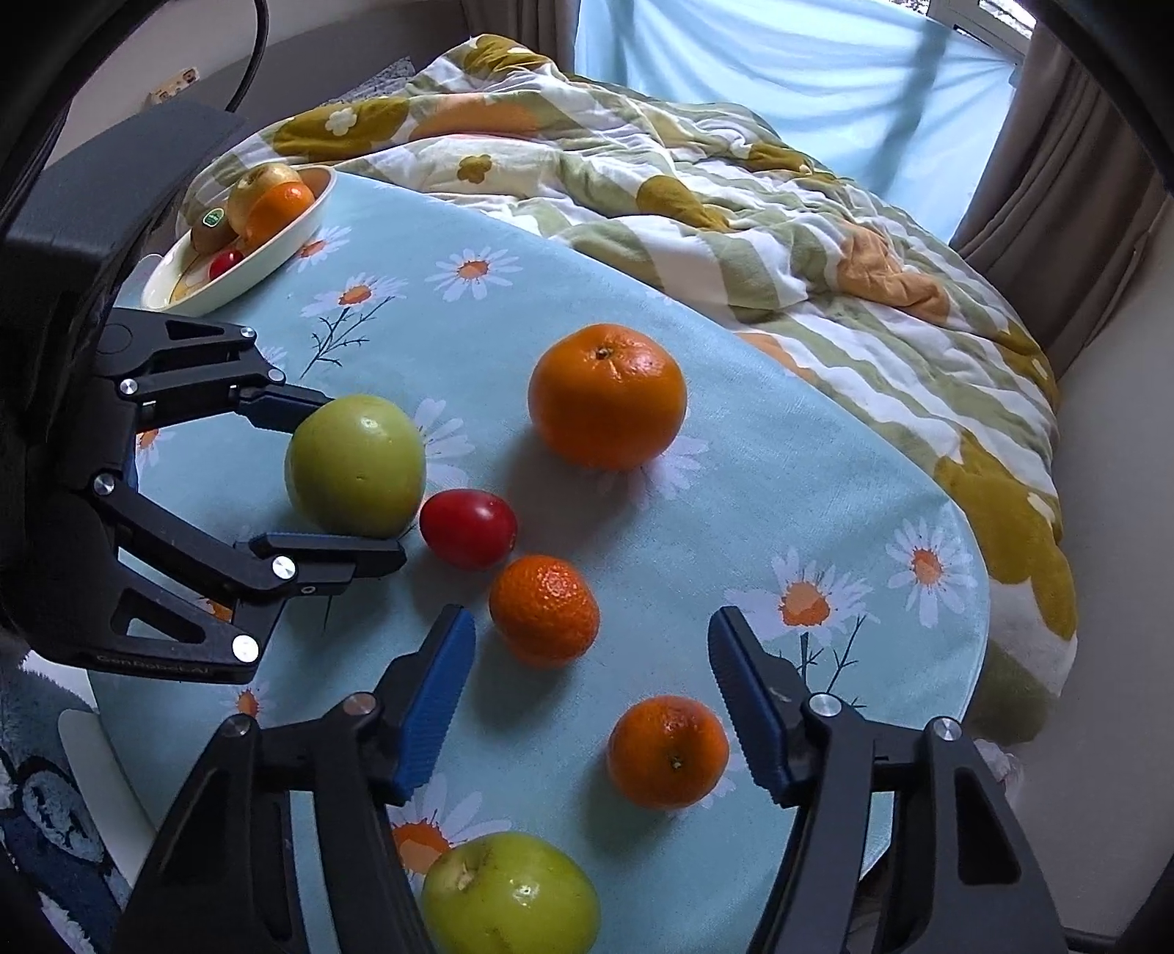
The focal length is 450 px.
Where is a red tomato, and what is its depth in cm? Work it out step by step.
Location: (469, 528)
Endpoints: (468, 489), (468, 570)
Span in the image = 570 - 489 = 81 px
Physical span ~ 2.7 cm
Depth = focal length * physical span / span in the image = 450 * 2.7 / 81 = 15.0 cm
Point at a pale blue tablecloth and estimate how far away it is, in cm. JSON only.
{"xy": [557, 293], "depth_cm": 22.6}
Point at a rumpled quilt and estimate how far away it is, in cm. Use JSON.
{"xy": [734, 211], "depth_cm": 61.9}
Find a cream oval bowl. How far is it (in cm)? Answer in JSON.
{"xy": [288, 241], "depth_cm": 22.2}
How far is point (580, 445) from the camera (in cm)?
15.5
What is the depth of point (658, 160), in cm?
57.6
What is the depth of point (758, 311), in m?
0.495
